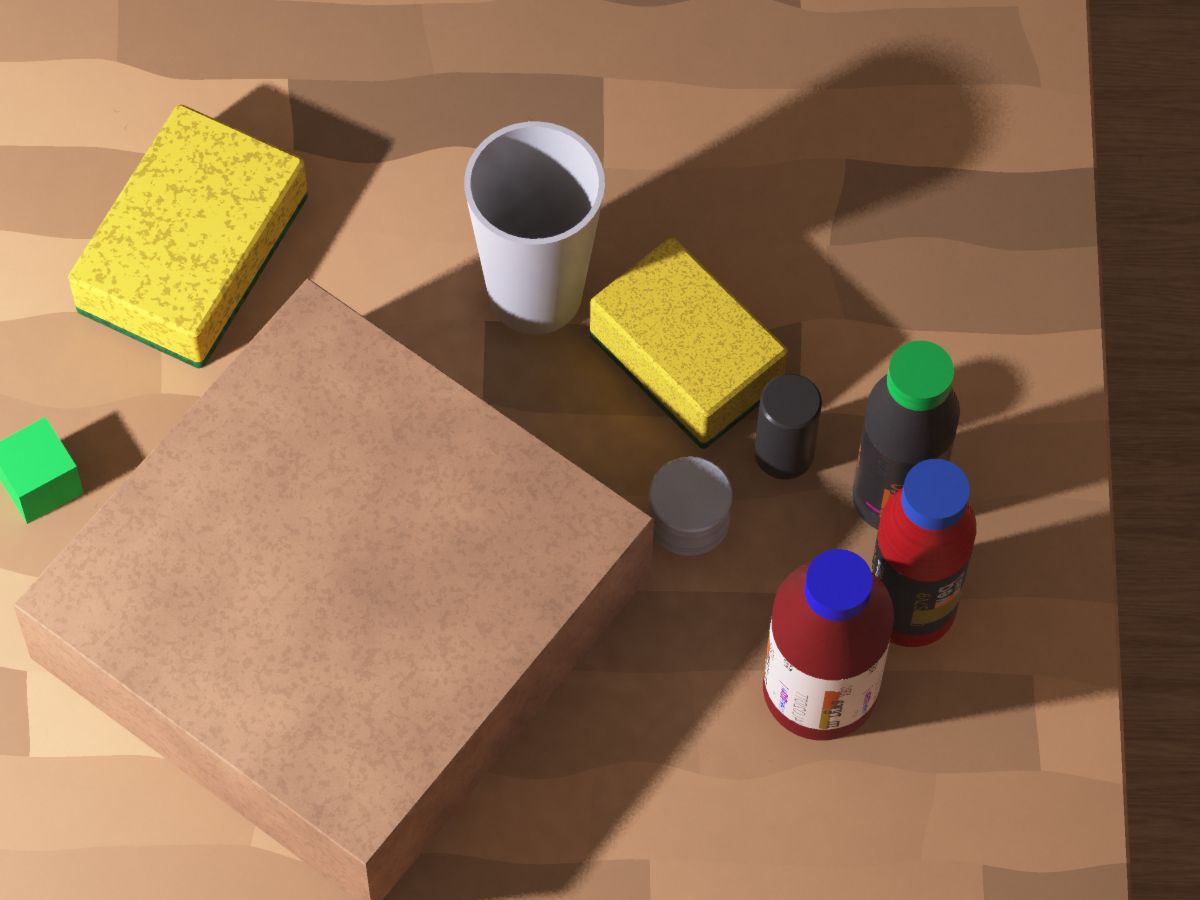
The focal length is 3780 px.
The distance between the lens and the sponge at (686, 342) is 186 cm.
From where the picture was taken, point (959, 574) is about 177 cm away.
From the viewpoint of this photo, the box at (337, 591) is 177 cm away.
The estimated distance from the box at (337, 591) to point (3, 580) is 18 cm.
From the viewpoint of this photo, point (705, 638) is 184 cm away.
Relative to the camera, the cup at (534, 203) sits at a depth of 188 cm.
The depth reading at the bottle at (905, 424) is 176 cm.
